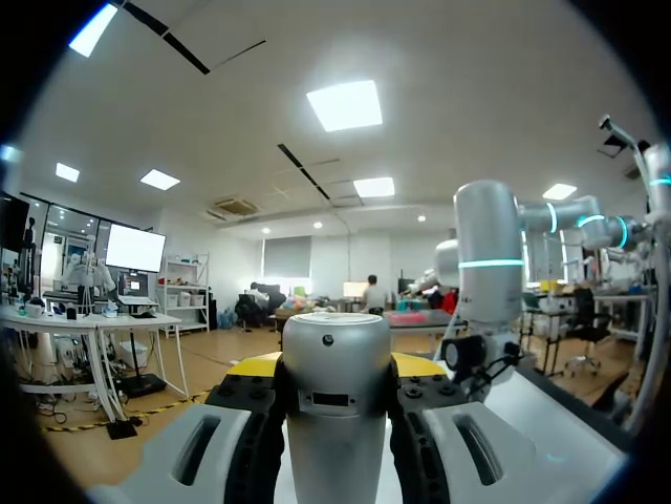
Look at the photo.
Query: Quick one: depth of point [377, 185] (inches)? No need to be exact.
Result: about 130in
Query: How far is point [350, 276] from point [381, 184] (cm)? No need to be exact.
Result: about 244cm
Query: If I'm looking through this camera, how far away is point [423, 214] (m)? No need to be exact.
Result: about 4.33m
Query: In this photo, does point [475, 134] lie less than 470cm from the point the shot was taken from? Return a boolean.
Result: true
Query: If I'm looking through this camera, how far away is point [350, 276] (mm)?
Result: about 5098mm
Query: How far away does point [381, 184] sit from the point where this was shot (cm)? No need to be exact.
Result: about 326cm
